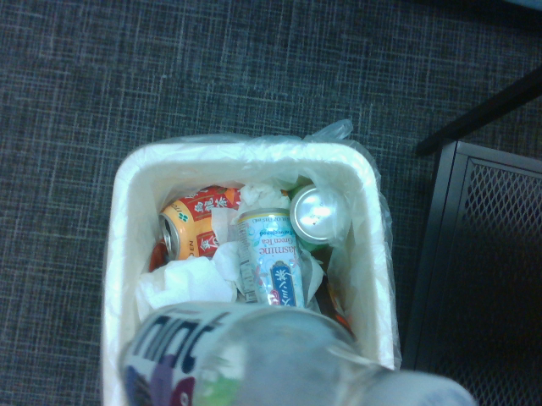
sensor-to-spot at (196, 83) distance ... 826 mm.
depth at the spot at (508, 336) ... 769 mm.
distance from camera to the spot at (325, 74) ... 841 mm.
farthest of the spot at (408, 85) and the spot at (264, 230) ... The spot at (408, 85).
